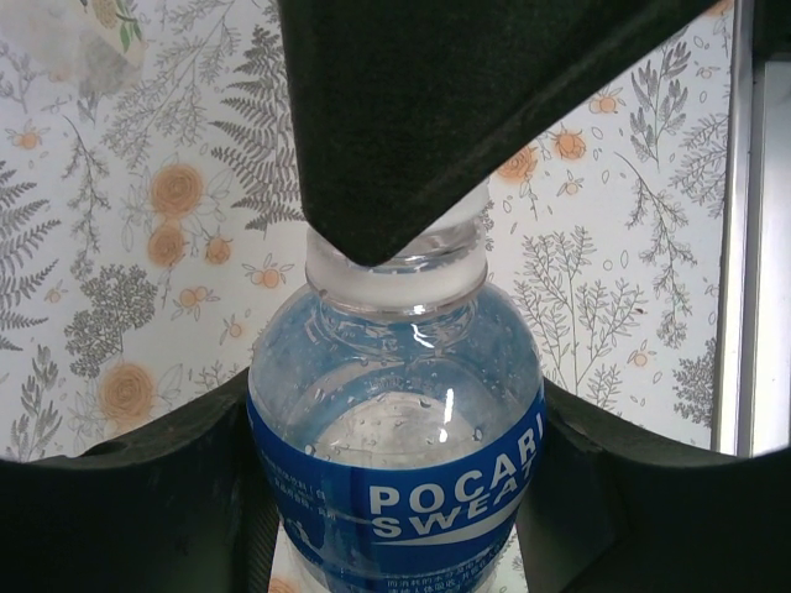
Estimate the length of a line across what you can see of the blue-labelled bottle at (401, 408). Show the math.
Real size ≈ 5.7 cm
Endpoints: (256, 444), (542, 375)
Size in the image = √((542 - 256)² + (444 - 375)²) = 294 px
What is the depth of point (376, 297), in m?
0.078
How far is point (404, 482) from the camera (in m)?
0.079
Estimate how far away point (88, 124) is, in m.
0.364
